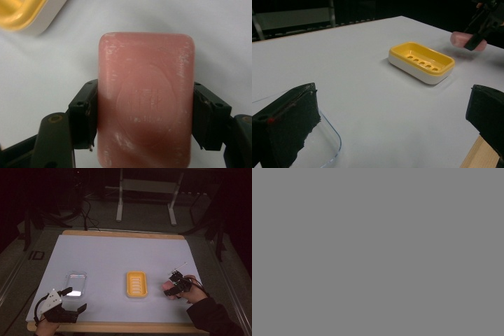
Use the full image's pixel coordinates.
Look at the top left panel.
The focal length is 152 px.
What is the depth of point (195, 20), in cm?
13.4
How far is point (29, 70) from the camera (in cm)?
14.5
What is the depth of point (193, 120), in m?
0.076
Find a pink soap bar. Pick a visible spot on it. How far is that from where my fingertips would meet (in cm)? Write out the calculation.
Where the fingertips would meet: pixel (138, 95), depth ≈ 11.2 cm
Pink soap bar: pixel (145, 102), depth ≈ 6.8 cm
Ahead = object depth - fingertip depth = 6.8 - 11.2 = -4.4 cm
Right of the fingertips ≈ 0.0 cm
Down from the fingertips ≈ 0.0 cm
Distance = √(ahead² + right² + down²) = √((-4.4)² + 0.0² + 0.0²) = 4.4 cm
